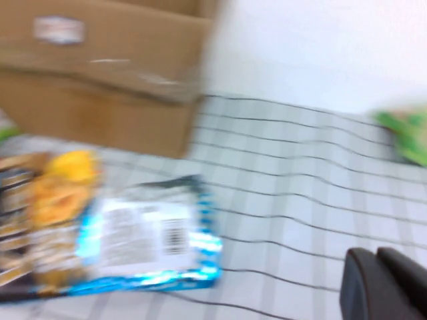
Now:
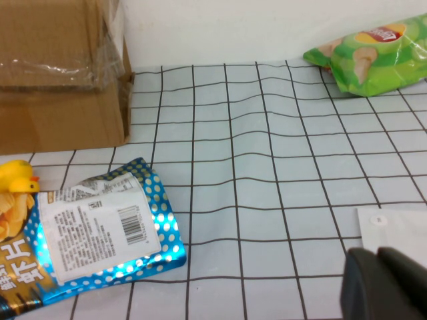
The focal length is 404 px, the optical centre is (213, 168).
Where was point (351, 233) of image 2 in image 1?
hidden
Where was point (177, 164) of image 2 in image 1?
[225, 188]
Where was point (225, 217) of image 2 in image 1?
[262, 250]
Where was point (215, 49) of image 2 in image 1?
[284, 88]
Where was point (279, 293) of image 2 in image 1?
out of view
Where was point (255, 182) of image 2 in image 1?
[297, 224]
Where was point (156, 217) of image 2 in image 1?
[201, 234]
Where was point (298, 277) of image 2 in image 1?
out of view
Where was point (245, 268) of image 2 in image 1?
[271, 305]
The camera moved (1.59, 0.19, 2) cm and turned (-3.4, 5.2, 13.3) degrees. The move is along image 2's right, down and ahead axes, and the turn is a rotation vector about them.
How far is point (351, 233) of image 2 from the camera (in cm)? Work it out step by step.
Same point in image 1: hidden, so can't triangulate
Depth ≈ 41.3 cm
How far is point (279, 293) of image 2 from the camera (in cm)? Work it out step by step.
Same point in image 1: out of view, so can't triangulate
Depth ≈ 36.4 cm
